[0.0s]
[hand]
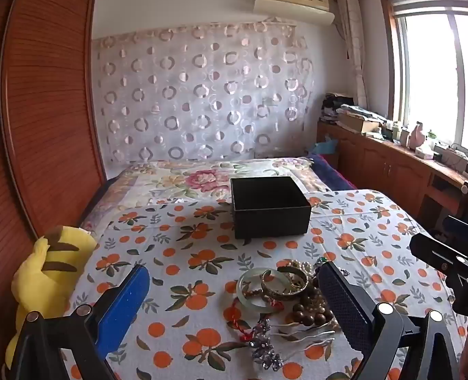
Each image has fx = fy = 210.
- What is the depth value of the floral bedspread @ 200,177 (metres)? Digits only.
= 1.29
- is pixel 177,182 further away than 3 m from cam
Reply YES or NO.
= NO
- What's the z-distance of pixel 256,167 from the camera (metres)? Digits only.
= 1.42
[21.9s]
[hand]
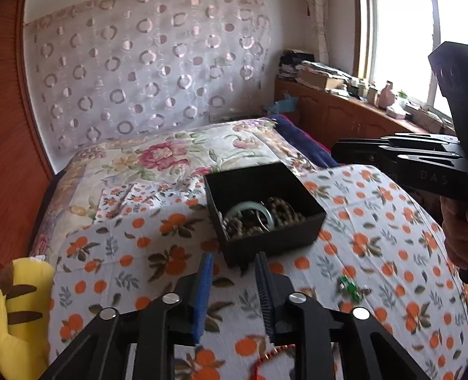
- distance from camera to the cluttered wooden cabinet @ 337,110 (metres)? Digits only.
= 1.44
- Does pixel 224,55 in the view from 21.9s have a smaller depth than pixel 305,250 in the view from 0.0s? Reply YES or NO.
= NO
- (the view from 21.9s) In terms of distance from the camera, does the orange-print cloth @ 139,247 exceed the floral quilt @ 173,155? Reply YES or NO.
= NO
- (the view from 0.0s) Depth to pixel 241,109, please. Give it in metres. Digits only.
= 2.08
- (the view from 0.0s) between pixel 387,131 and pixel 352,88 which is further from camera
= pixel 352,88
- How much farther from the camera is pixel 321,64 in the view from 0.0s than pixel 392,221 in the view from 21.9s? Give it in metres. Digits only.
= 1.65
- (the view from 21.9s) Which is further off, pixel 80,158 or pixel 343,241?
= pixel 80,158
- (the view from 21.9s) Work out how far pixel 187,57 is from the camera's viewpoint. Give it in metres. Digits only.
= 1.64
